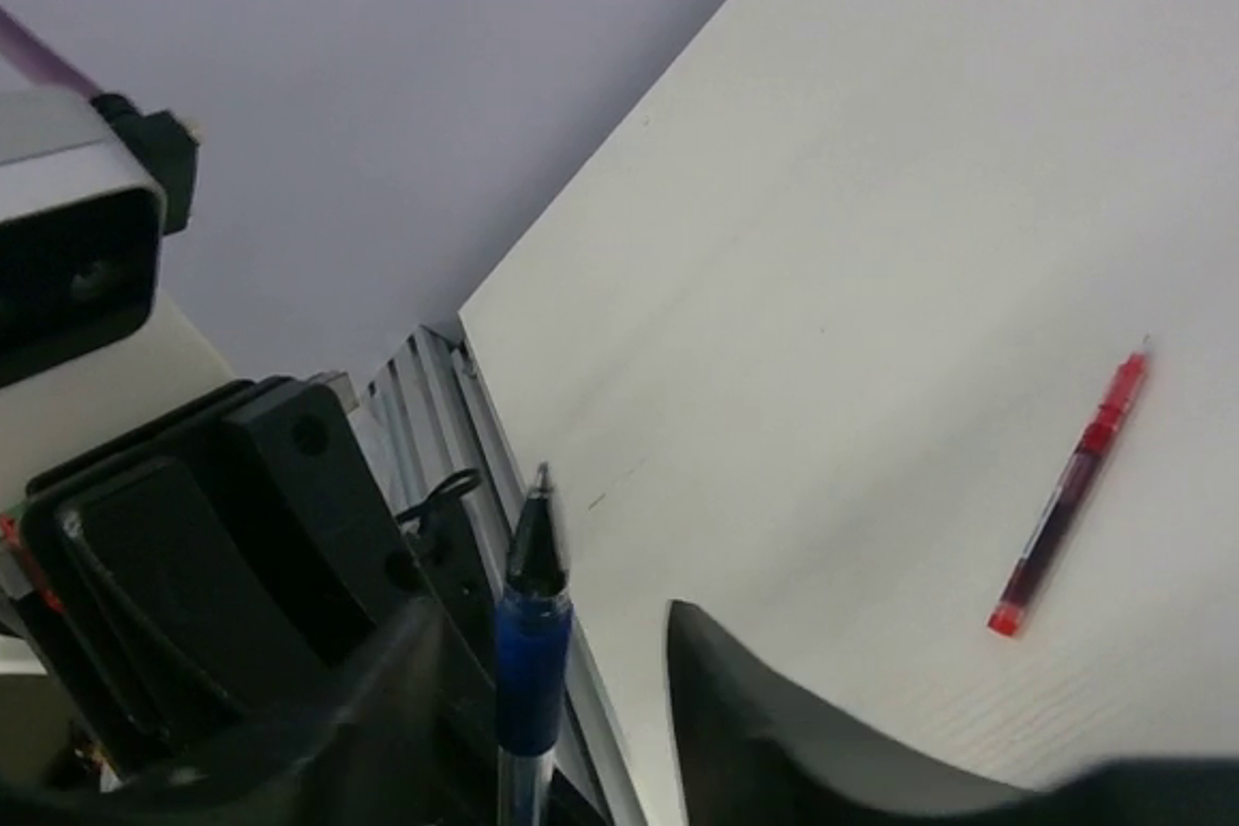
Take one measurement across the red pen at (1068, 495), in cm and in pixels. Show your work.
Real span ≈ 12.3 cm
Endpoints: (998, 632), (1148, 341)
Apparent span = √((1148 - 998)² + (632 - 341)²) = 327 px
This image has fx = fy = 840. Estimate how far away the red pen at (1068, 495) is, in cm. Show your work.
Depth = focal length · real span / apparent span = 840 · 12.3 / 327 = 31.6 cm
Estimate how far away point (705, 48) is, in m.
0.585
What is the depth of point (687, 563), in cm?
42.9
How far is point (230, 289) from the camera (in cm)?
67.3
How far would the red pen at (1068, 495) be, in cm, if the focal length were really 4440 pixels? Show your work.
Depth = focal length · real span / apparent span = 4440 · 12.3 / 327 = 167.0 cm
